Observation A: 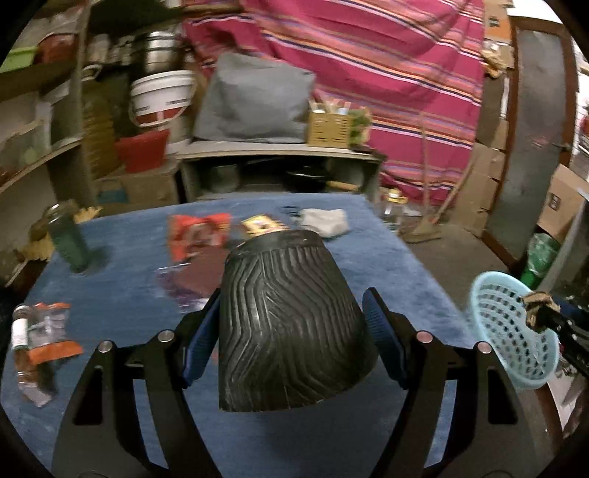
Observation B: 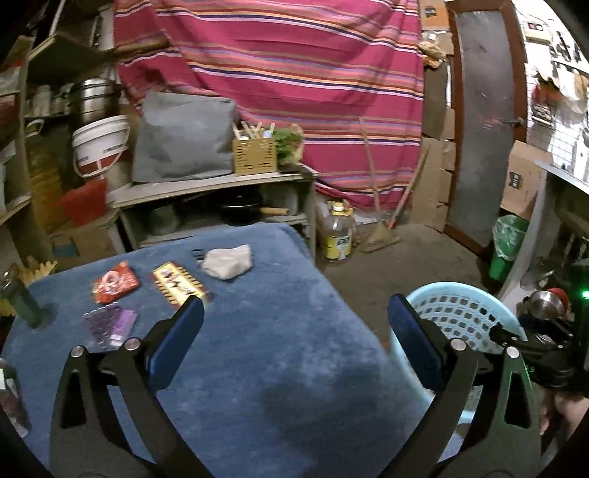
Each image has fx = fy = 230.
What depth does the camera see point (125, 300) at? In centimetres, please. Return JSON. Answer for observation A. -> {"estimate_cm": 24.0}
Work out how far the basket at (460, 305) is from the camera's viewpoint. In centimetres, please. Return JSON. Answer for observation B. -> {"estimate_cm": 31.6}
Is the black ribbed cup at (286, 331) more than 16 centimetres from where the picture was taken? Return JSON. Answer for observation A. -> {"estimate": false}
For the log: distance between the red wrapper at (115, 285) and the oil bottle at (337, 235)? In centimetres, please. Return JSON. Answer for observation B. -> {"estimate_cm": 101.7}
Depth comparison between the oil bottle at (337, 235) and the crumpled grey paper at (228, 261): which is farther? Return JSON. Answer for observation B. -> {"estimate": "oil bottle"}
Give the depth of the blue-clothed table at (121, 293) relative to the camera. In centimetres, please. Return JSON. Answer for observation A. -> {"estimate_cm": 24.8}
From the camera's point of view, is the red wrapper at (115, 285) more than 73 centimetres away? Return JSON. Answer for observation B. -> {"estimate": false}
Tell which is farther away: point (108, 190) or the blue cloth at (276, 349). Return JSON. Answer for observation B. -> {"estimate": "point (108, 190)"}
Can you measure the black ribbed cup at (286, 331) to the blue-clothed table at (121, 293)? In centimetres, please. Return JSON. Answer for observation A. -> {"estimate_cm": 30.0}
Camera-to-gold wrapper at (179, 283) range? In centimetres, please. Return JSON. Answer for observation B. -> {"estimate_cm": 31.9}
